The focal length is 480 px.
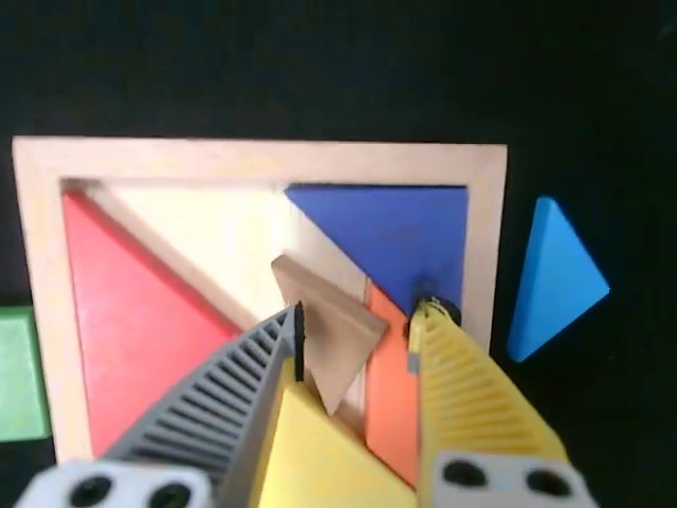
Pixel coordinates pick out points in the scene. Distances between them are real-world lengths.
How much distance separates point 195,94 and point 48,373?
81 mm

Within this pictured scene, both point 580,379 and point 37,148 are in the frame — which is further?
point 580,379

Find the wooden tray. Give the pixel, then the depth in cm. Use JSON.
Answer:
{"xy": [255, 159], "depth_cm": 11.6}

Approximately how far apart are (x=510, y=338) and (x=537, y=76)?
6.9 centimetres

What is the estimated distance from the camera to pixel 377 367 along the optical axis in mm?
132

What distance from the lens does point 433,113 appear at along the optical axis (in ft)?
0.386

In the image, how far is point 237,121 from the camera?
116mm

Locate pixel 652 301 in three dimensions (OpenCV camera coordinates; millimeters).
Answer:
(90, 15, 133)

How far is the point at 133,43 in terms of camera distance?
4.35 inches

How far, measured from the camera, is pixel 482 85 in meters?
0.116

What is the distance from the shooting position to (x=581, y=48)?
11.6cm

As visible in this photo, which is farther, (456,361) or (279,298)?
(279,298)

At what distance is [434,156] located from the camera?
118 millimetres

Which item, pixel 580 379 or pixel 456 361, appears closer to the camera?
pixel 456 361

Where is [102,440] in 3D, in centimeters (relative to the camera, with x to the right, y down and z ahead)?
(-6.0, 5.2, 13.0)

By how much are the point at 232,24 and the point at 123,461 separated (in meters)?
0.092

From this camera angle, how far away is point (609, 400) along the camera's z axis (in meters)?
0.141

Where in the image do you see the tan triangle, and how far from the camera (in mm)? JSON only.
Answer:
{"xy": [330, 343], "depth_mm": 127}

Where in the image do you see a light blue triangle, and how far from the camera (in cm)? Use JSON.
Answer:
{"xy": [555, 275], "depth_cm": 12.9}

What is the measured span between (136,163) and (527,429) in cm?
10.0
